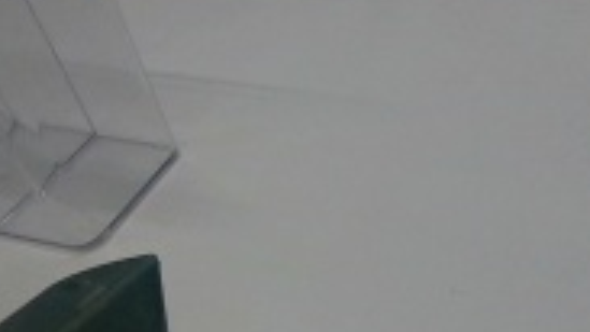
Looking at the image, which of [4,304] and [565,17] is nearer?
[4,304]

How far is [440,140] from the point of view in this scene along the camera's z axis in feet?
0.873

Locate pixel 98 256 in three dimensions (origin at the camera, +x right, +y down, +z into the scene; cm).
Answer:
(-6.5, 3.2, 25.6)

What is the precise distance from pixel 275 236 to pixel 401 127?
0.231 feet

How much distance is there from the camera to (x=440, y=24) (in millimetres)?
332

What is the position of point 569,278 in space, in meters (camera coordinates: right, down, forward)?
(0.083, 0.034, 0.200)

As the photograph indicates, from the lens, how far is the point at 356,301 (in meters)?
0.214

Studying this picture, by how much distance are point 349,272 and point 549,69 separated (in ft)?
0.437

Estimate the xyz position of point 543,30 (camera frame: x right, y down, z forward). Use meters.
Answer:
(0.113, -0.063, 0.311)

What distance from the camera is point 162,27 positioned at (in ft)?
1.253

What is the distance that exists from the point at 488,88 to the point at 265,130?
9.2 cm

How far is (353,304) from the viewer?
0.699 feet

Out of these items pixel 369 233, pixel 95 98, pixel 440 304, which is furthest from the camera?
pixel 95 98

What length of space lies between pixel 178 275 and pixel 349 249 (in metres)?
0.056

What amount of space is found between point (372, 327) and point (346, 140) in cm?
9.3

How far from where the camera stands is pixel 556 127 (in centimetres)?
25.7

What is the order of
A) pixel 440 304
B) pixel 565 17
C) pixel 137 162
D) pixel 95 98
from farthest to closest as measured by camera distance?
pixel 565 17 > pixel 137 162 > pixel 95 98 > pixel 440 304

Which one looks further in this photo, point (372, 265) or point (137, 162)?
point (137, 162)

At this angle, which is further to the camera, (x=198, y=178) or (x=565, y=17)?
(x=565, y=17)

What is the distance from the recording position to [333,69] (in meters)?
0.320

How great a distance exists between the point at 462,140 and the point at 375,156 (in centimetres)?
3.4

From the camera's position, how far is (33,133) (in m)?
0.239

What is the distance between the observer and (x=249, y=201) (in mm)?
262
